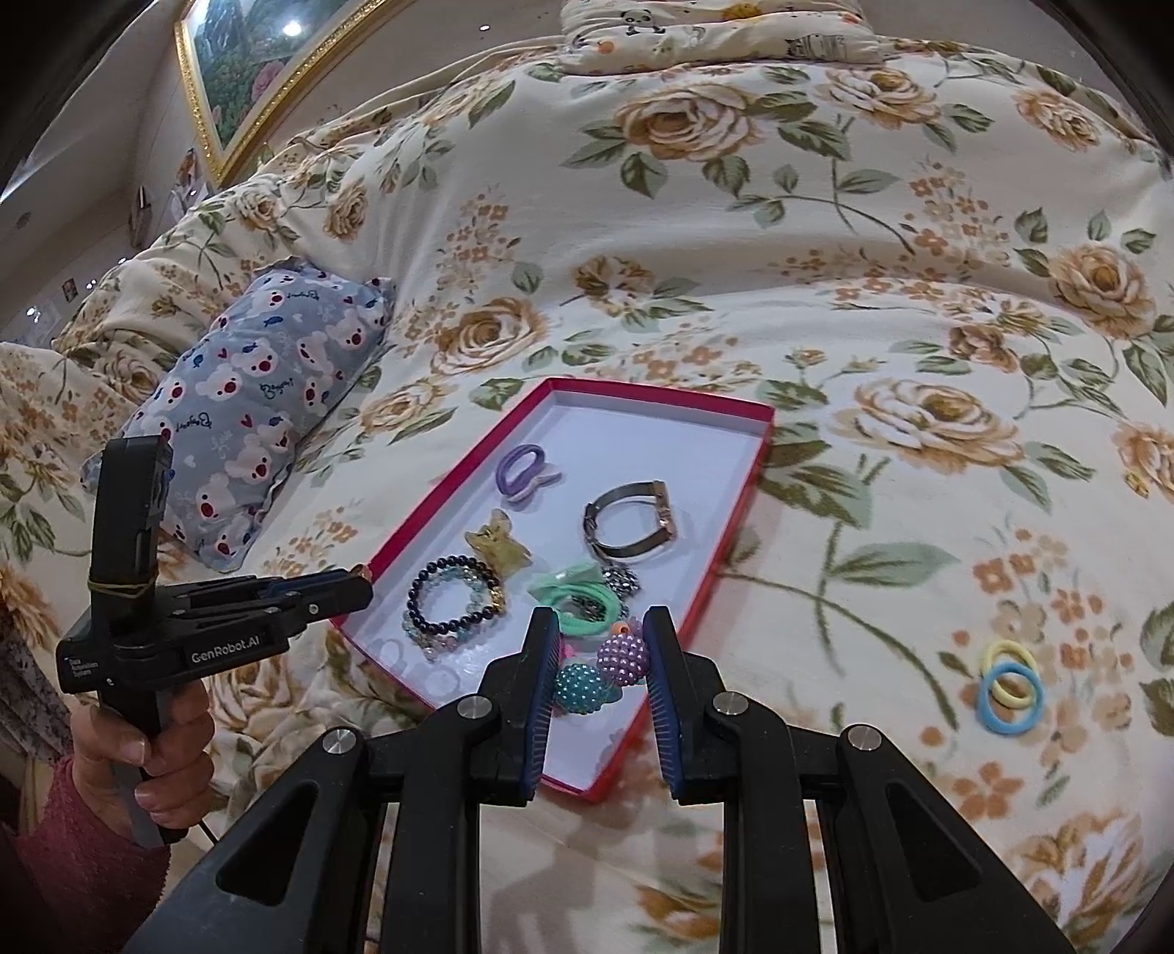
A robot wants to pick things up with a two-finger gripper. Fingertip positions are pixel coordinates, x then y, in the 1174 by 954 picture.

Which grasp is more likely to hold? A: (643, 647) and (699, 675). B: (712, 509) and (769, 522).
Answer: B

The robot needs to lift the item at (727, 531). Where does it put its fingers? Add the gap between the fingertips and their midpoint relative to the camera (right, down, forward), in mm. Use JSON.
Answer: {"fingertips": [[720, 514], [759, 522]], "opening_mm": 26, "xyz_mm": [88, 10, 268]}

